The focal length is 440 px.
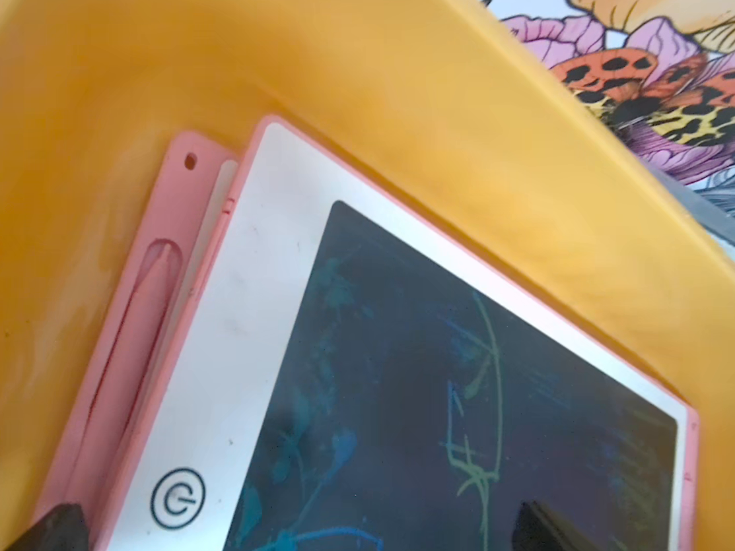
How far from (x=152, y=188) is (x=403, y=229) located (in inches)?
3.20

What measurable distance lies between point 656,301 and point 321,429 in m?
0.164

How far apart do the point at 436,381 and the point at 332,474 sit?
0.049 m

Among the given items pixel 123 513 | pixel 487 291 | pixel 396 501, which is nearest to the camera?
pixel 123 513

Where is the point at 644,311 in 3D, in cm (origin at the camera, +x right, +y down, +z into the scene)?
(12.2, 1.5, 21.8)

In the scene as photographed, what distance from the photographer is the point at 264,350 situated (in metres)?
0.120

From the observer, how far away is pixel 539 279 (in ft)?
0.650

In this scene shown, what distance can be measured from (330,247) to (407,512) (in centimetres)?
8.5

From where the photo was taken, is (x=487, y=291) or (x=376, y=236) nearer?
(x=376, y=236)

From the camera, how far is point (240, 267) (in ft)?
0.384

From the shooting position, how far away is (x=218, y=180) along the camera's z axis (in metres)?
0.125

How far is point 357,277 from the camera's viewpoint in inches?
5.57

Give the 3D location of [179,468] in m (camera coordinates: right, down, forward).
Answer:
(-0.046, 0.044, 0.103)

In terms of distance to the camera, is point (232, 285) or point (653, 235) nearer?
point (232, 285)

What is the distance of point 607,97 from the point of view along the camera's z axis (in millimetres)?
300

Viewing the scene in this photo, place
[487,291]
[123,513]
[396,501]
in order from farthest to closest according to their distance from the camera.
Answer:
[487,291] → [396,501] → [123,513]

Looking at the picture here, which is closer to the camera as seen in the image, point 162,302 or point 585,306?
point 162,302

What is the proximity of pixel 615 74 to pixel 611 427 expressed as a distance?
0.185 metres

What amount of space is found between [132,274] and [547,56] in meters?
0.248

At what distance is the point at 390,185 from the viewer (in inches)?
6.44

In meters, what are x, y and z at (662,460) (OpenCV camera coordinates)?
(0.146, 0.088, 0.247)

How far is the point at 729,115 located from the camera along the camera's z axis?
1.032 feet

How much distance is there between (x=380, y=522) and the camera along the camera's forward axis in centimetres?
14.0
